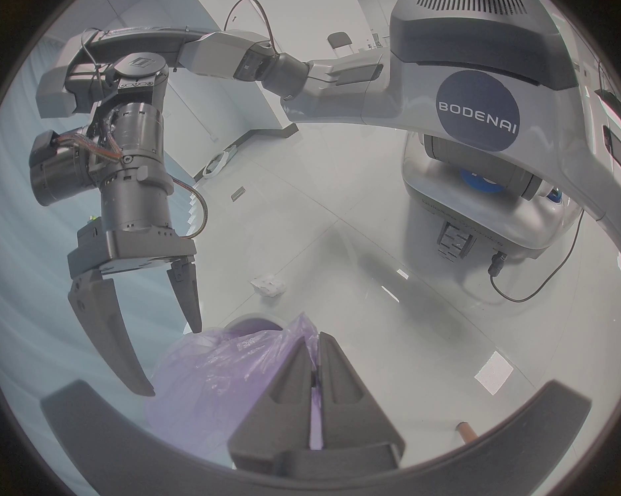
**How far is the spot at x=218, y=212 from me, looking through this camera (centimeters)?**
Roughly 112.1 cm from the viewpoint.

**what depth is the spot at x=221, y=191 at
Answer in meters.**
It's roughly 1.329 m from the lens.

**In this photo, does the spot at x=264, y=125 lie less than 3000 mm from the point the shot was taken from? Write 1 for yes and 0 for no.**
1

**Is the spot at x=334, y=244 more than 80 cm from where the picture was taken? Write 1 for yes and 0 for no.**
0

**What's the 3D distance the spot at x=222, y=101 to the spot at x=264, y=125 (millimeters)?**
Looks like 837 mm.

